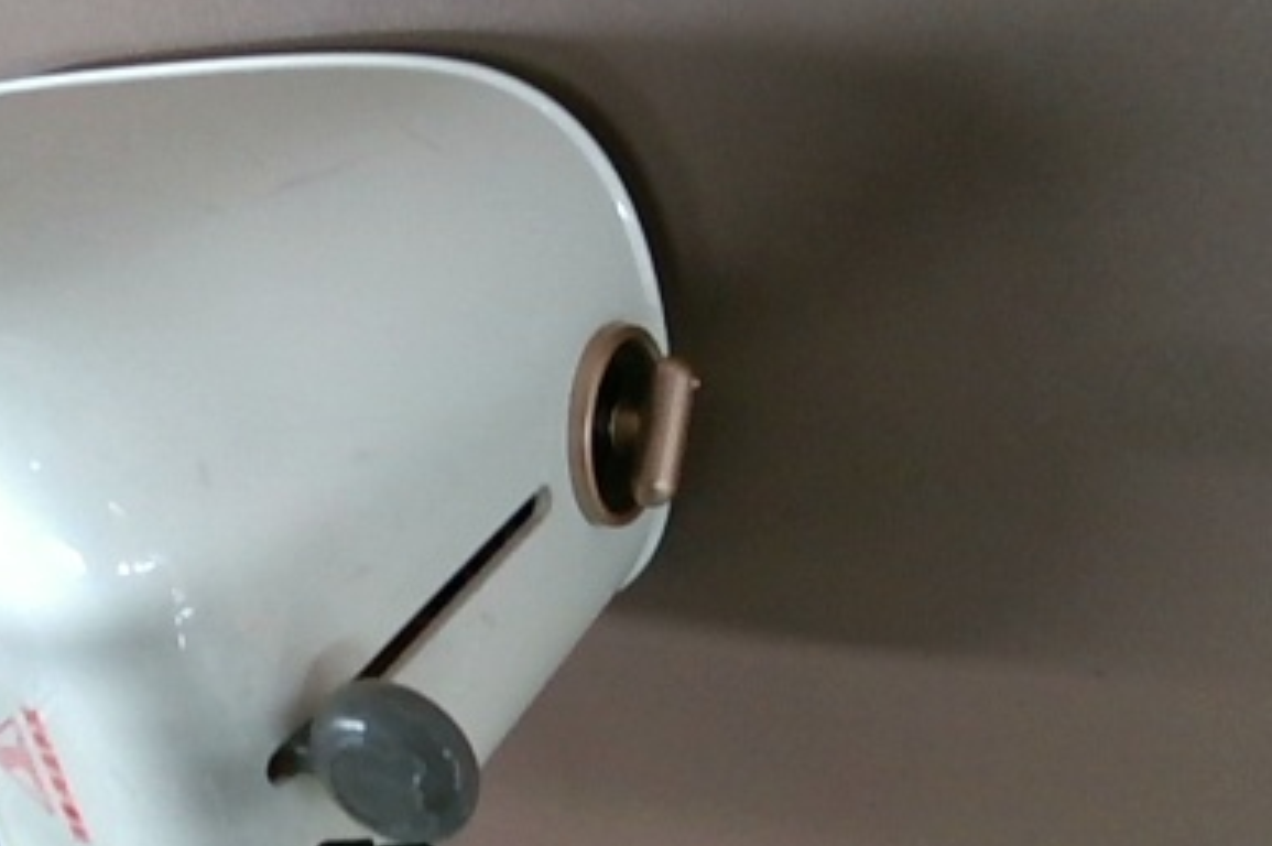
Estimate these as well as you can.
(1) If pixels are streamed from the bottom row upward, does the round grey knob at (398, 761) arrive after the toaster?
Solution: no
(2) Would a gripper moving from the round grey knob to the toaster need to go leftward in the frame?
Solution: yes
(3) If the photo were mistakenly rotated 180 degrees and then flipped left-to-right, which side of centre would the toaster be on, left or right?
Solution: left
